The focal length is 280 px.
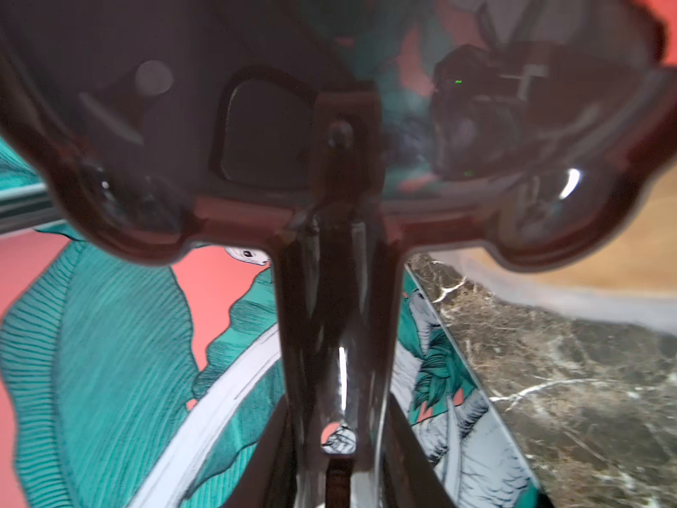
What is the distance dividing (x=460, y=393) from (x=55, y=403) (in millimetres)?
574

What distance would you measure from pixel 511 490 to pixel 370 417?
59.2 cm

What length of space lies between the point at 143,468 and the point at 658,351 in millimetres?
545

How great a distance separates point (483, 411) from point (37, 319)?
2.215 feet

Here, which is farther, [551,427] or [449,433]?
[449,433]

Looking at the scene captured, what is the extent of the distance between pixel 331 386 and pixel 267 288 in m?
0.405

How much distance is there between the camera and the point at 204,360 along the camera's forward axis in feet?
1.283

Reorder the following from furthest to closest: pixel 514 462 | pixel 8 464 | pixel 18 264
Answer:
pixel 514 462 > pixel 18 264 > pixel 8 464

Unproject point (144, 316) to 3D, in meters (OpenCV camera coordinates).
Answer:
(-0.263, 0.079, 0.388)

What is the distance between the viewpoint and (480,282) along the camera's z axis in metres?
0.399

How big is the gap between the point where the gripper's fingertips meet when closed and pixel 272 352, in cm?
35.5

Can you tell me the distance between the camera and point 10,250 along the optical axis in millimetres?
366

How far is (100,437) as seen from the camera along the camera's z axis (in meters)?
0.325

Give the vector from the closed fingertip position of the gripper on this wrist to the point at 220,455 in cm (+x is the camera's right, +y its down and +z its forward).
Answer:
(-14.4, 18.2, 26.1)

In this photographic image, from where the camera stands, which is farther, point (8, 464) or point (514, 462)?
point (514, 462)

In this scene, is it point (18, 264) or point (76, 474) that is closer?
point (76, 474)

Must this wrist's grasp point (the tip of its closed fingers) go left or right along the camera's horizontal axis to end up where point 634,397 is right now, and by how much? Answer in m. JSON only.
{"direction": "right", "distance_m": 0.309}

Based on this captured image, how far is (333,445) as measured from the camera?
0.234 feet

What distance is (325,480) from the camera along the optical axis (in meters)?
0.063

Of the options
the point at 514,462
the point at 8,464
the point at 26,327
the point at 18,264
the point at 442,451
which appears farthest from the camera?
the point at 514,462

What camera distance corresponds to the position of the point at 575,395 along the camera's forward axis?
0.350m

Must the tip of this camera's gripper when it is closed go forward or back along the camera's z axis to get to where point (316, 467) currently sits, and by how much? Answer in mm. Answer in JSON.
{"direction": "back", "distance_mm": 29}

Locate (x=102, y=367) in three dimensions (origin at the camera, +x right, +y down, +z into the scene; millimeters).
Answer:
(-288, 129, 351)

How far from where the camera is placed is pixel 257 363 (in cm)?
41.2

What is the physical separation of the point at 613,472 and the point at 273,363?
438mm

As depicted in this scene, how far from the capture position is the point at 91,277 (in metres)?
0.385

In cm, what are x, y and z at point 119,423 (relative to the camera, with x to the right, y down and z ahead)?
(-25.4, 18.3, 33.6)
